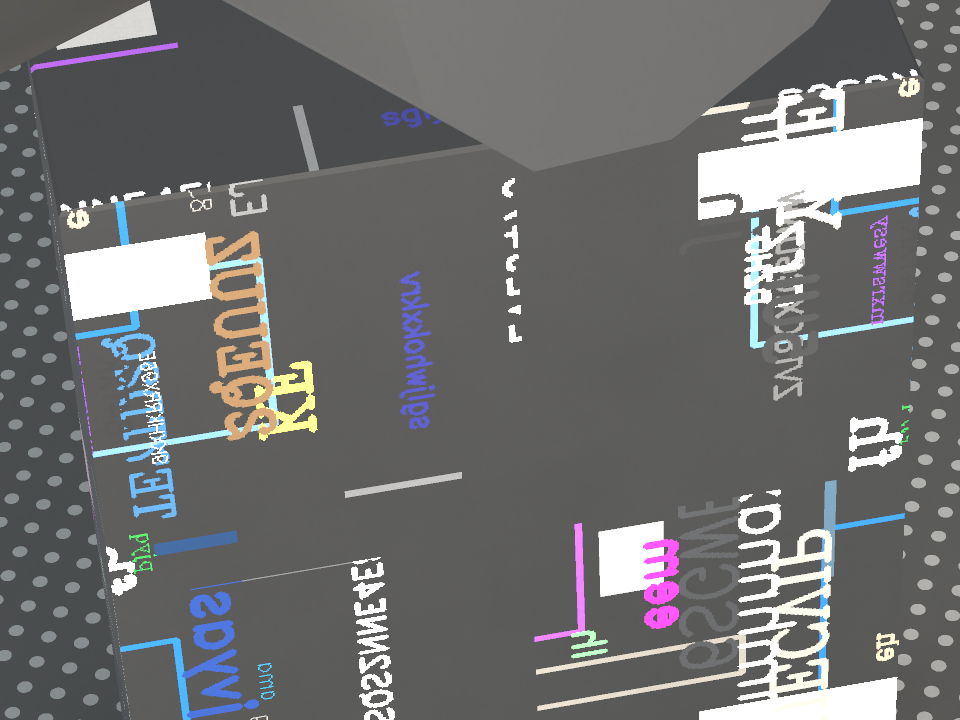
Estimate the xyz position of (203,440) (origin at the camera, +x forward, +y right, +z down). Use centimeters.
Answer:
(80.9, -5.3, 1.6)

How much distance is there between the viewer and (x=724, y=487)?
0.846m

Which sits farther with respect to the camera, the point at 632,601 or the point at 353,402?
the point at 632,601

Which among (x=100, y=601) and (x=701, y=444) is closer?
(x=701, y=444)

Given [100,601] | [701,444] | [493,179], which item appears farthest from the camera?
[100,601]

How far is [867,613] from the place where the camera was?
0.881m

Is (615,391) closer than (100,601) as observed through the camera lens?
Yes

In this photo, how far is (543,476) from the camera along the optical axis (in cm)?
83.4

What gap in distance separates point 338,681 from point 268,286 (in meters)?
0.112

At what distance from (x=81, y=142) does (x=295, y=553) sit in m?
0.104

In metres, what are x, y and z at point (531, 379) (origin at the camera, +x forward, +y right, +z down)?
(0.815, 0.010, 0.004)

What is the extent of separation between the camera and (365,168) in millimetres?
770

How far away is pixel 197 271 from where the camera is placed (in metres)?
0.779

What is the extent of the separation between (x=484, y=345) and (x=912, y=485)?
0.216 metres

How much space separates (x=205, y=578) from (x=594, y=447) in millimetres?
82

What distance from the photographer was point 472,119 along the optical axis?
419mm

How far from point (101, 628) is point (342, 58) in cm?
56.6

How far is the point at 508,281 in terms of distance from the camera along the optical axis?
796mm

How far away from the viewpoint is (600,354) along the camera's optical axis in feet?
2.671

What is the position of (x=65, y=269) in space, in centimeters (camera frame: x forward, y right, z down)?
(77.7, -7.7, -1.7)

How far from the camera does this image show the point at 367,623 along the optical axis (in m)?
0.853

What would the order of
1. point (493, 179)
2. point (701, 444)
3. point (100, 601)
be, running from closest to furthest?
point (493, 179), point (701, 444), point (100, 601)

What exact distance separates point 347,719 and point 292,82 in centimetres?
15.2
